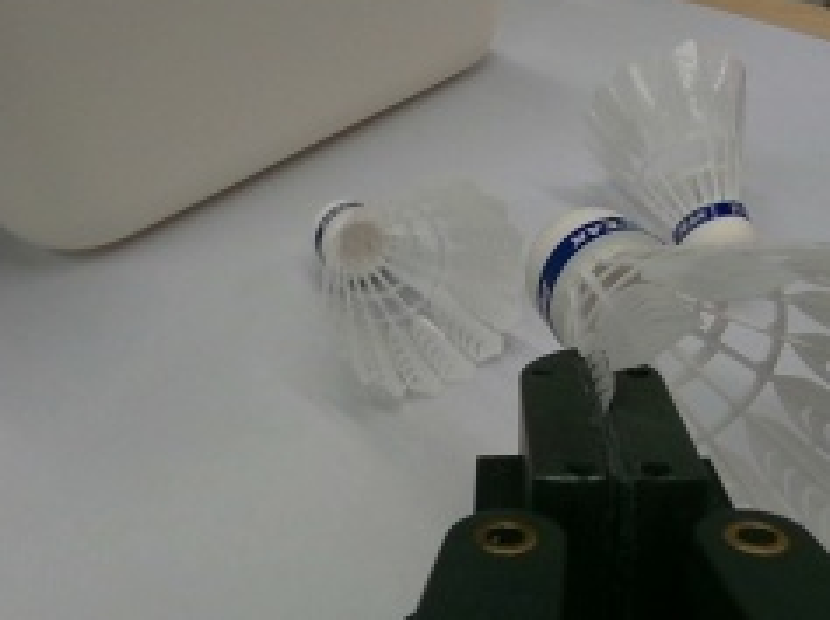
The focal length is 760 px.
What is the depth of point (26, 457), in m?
0.216
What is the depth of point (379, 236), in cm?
25.6
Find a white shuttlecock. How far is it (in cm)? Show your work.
Location: (663, 117)
Edges: (598, 151), (741, 141)
Size in the image = sqrt((741 - 598)^2 + (151 - 141)^2) = 143 px
Real size: about 5.0 cm
Depth = focal length * real size / size in the image = 760 * 5.0 / 143 = 26.6 cm
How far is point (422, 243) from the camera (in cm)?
25.5
